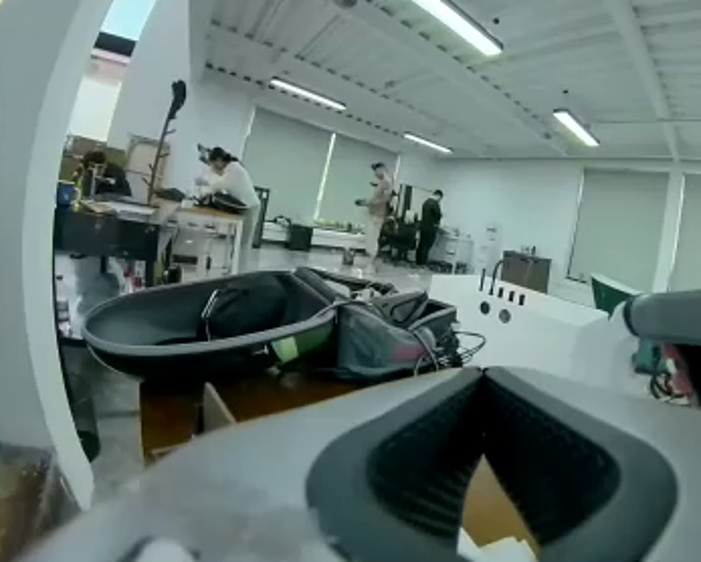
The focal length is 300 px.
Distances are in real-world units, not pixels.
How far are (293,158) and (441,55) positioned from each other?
3263 millimetres

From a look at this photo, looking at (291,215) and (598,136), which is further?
(291,215)

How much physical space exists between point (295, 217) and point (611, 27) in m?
5.09

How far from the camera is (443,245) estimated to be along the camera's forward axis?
5124 mm

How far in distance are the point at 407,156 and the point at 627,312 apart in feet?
17.78

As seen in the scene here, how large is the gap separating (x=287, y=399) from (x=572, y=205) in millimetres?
4587

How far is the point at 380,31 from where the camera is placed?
217.6 cm

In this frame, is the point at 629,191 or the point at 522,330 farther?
the point at 629,191

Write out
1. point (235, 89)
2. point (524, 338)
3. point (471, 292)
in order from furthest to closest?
point (235, 89)
point (471, 292)
point (524, 338)

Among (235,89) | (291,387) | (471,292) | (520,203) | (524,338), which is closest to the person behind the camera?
(291,387)

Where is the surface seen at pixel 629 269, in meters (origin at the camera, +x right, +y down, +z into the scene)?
(3.788, 0.038, 3.107)

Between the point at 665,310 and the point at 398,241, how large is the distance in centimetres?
527.1

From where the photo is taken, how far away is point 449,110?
3.82m

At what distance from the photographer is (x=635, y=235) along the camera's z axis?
2.98 m

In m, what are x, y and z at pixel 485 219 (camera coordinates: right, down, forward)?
(2.170, -0.973, 4.590)

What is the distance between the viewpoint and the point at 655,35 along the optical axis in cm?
99.2

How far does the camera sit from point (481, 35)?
5.283ft

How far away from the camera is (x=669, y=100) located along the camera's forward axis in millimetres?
1538

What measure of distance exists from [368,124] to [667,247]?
522.6 centimetres

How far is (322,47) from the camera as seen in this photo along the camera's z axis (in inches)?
125.21

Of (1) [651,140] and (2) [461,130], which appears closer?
(1) [651,140]

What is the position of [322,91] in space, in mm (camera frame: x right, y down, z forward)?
(-622, -2888, 4411)

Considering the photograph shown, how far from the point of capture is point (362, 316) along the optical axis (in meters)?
0.58
